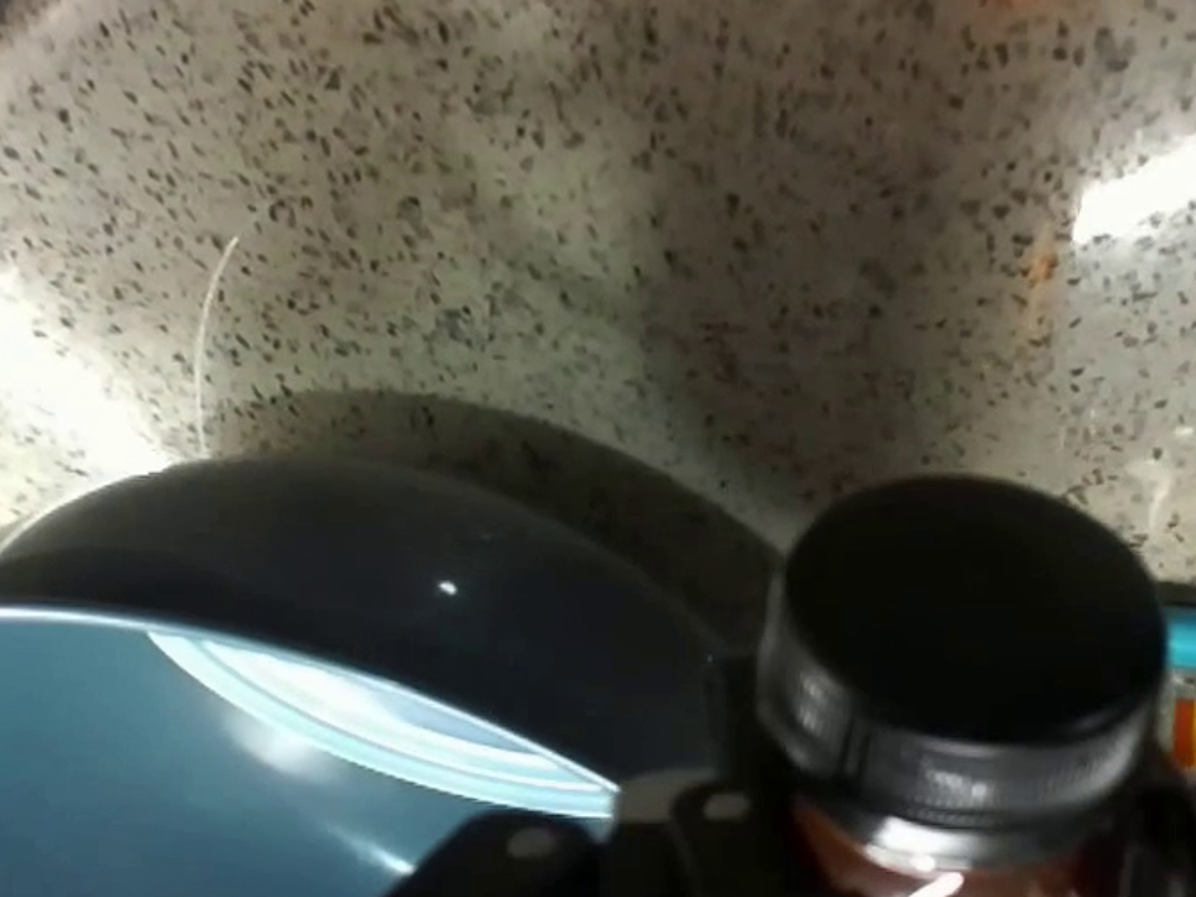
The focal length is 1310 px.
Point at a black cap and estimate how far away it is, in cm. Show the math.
Pixel: (962, 652)
Edge pixels: (765, 636), (1153, 713)
Size in pixels = sqrt((1153 - 765)^2 + (713 - 636)^2) = 396 px
Actual size ≈ 4.0 cm
Depth = focal length * actual size / size in pixels = 1310 * 4.0 / 396 = 13.2 cm
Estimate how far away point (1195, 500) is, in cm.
31.8
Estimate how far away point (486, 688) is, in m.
0.259
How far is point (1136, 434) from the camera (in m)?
0.308
